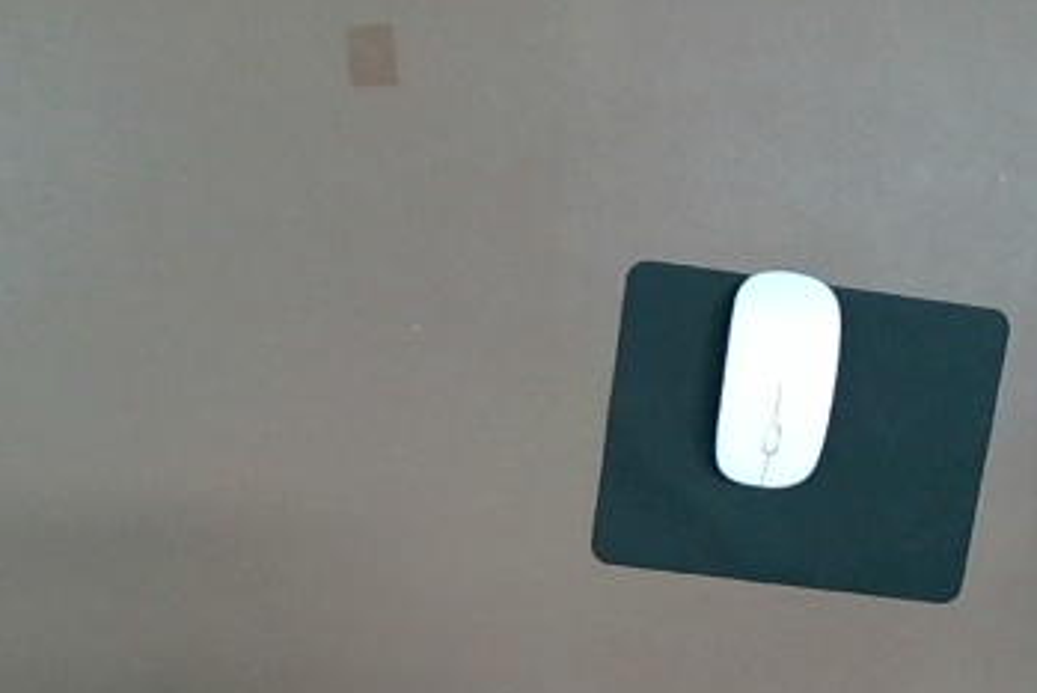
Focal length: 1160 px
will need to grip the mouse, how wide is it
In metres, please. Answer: ~0.058 m
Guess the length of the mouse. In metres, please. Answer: ~0.114 m
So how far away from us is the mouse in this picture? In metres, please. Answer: ~0.597 m
